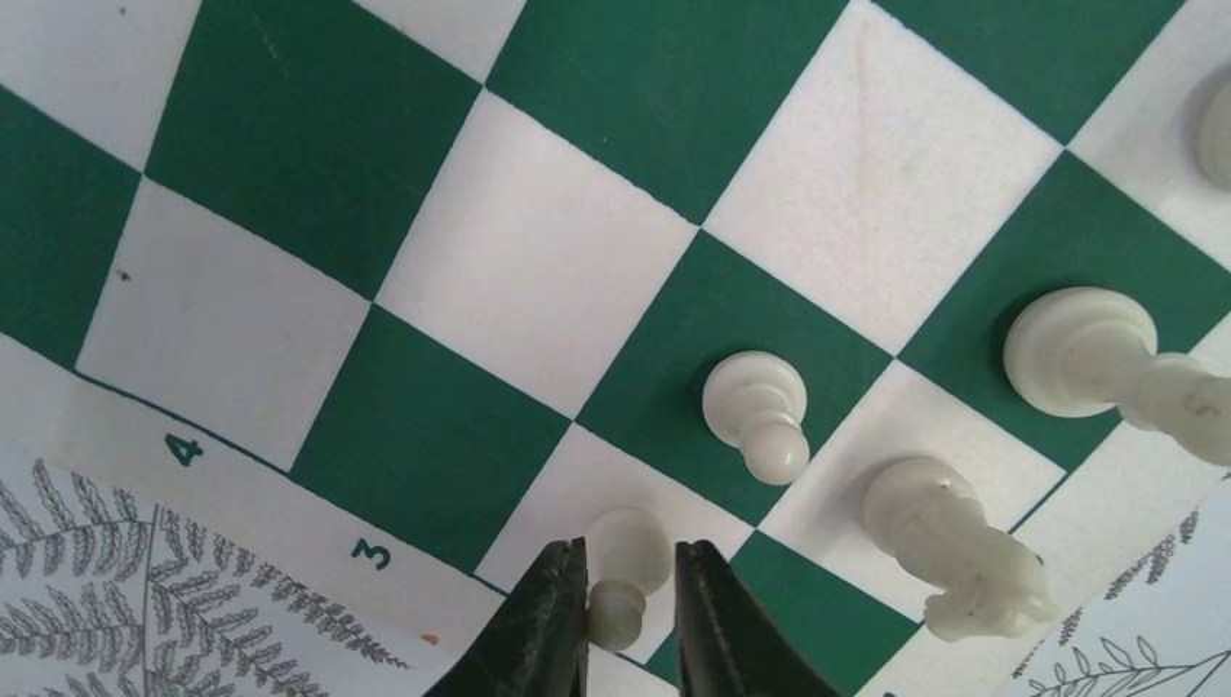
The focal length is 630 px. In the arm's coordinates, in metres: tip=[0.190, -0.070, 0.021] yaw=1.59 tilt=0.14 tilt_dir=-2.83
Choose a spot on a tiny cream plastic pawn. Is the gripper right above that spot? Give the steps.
Tiny cream plastic pawn: at (626, 584)
Where the gripper would land: (630, 574)
Error right in the picture ≈ -0.001 m
Error up in the picture ≈ -0.001 m
Picture right, in the arm's axes = (cos(yaw), sin(yaw)) = (cos(1.59), sin(1.59)) = (-0.019, 1.000)
Picture up, in the arm's axes = (-sin(yaw), cos(yaw)) = (-1.000, -0.019)
Move = error right × picture right + error up × picture up = -0.001 × (-0.019, 1.000) + (-0.001) × (-1.000, -0.019) = (0.001, -0.001) m
New position = tip + move = (0.190, -0.070) + (0.001, -0.001) = (0.191, -0.071) m
Length of the move = √(0.001² + (-0.001)²) = 0.001 m
Lined up (within 0.02 m)? 0.001 < 0.02, so yes
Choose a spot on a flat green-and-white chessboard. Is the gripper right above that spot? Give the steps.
Flat green-and-white chessboard: at (508, 262)
Where the gripper would land: (630, 574)
Error right in the picture ≈ -0.018 m
Error up in the picture ≈ 0.045 m
Picture right, in the arm's axes = (cos(yaw), sin(yaw)) = (cos(1.59), sin(1.59)) = (-0.019, 1.000)
Picture up, in the arm's axes = (-sin(yaw), cos(yaw)) = (-1.000, -0.019)
Move = error right × picture right + error up × picture up = -0.018 × (-0.019, 1.000) + 0.045 × (-1.000, -0.019) = (-0.045, -0.019) m
New position = tip + move = (0.190, -0.070) + (-0.045, -0.019) = (0.145, -0.089) m
Length of the move = √((-0.045)² + (-0.019)²) = 0.049 m
Lined up (within 0.02 m)? 0.049 ≥ 0.02, so no
